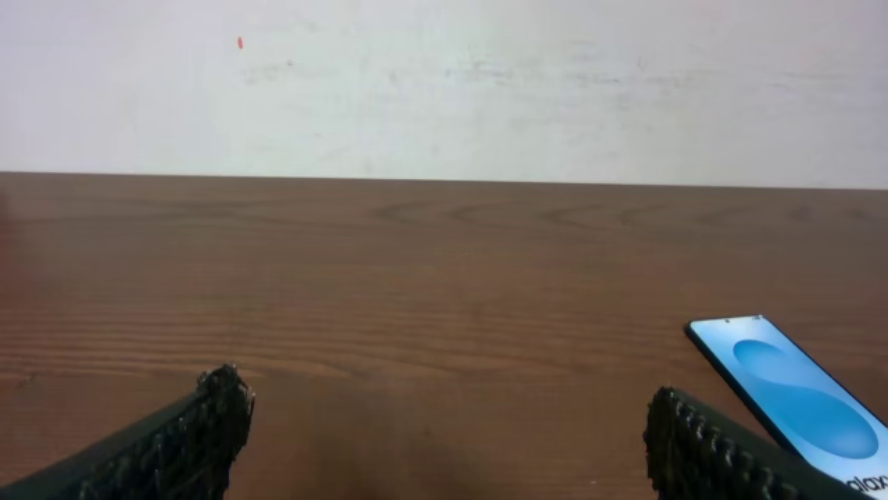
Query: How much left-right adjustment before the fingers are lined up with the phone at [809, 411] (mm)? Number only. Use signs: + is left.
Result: -243
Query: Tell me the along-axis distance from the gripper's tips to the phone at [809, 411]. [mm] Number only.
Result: 150
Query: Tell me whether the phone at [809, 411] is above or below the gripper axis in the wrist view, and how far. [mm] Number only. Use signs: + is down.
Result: 156
